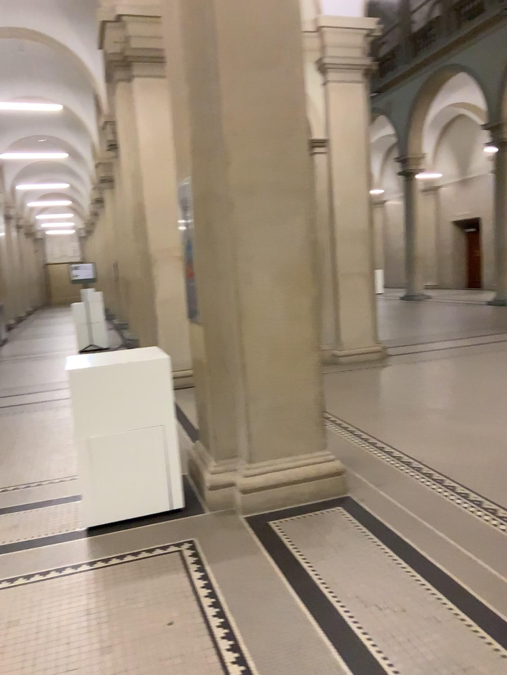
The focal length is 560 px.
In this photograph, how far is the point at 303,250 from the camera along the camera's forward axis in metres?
3.48

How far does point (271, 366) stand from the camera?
3.51 metres

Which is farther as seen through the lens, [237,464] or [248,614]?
[237,464]

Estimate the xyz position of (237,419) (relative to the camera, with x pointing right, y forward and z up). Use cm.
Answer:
(-11, 357, -53)

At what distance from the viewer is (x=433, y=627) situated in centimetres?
228

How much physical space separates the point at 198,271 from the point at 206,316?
0.96ft

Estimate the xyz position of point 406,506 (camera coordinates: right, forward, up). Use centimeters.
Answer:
(92, 339, -103)

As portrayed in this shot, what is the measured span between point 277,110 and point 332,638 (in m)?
2.79

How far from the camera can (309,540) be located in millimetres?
3059

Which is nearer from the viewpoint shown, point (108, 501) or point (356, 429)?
point (108, 501)

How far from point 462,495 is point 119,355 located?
2290mm

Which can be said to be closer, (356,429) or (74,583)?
(74,583)

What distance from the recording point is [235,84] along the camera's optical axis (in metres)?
3.28

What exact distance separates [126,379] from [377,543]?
1.70 m

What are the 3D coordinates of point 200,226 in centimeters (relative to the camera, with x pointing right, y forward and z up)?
(-33, 345, 67)

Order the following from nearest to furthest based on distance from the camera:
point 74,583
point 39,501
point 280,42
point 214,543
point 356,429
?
point 74,583, point 214,543, point 280,42, point 39,501, point 356,429

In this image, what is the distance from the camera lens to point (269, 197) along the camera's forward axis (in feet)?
11.1

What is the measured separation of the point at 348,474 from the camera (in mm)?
3924

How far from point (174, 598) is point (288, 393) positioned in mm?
1411

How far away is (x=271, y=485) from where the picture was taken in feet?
11.6

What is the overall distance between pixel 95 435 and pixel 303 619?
1623 millimetres

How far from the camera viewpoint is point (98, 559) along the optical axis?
3.00 metres

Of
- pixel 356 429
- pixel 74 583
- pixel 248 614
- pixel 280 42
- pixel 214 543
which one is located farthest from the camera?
pixel 356 429
